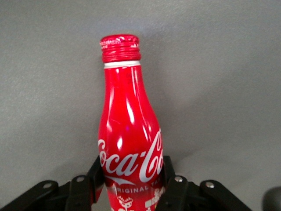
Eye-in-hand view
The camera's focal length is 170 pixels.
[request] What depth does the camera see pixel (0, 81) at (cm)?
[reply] 14.2
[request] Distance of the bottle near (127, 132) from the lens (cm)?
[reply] 11.3
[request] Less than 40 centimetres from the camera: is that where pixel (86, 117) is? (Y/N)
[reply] Y
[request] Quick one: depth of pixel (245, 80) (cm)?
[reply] 15.6
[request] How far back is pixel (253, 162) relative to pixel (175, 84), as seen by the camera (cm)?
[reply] 2.4
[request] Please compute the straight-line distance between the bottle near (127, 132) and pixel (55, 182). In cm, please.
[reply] 5.4
